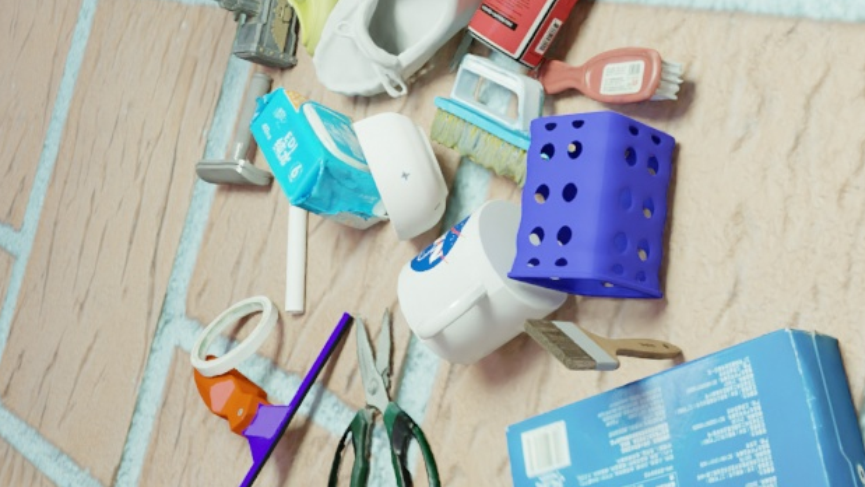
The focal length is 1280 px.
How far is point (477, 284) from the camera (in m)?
0.887
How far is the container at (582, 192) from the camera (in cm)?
88.3
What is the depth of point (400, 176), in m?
1.015
